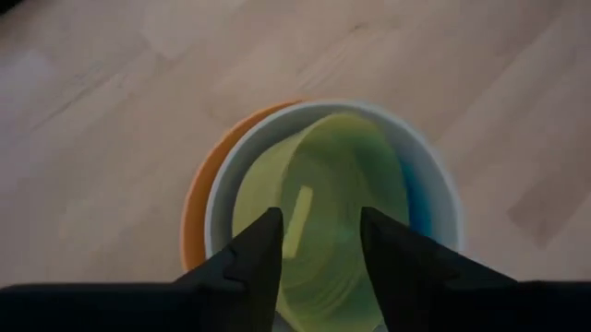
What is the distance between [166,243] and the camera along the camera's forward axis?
236mm

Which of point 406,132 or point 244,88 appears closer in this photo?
point 406,132

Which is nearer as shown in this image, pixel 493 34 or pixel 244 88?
pixel 244 88

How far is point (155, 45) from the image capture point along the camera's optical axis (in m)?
0.260

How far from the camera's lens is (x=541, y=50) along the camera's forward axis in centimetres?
28.8

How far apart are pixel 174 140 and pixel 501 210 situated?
0.288 meters

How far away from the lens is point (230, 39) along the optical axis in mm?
266

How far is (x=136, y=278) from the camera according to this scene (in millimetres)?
231

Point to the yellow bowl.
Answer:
[333,199]

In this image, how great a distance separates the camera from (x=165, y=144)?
24.8 centimetres

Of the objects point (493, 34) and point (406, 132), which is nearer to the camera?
point (406, 132)

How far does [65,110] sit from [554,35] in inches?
17.96

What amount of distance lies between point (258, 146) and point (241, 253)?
0.116 metres

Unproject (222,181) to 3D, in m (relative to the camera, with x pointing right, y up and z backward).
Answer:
(-0.043, -0.007, -0.168)

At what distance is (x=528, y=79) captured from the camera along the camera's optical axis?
28.2 centimetres

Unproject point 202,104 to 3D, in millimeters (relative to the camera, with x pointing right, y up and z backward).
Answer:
(-81, 55, -255)

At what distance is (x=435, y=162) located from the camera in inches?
7.38

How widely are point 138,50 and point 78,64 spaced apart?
0.052 m
